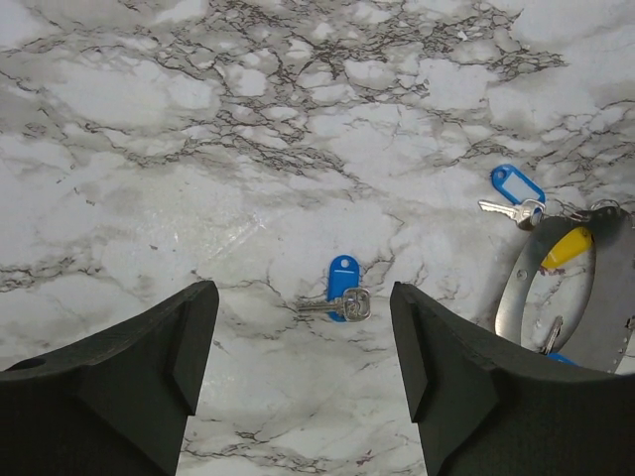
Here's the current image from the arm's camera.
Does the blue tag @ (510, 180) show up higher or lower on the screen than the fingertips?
higher
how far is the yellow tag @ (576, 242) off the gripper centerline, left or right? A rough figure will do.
right 0.21 meters
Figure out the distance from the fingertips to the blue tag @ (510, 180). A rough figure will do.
0.23 meters
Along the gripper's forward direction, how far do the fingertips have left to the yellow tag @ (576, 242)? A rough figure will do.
0.11 meters
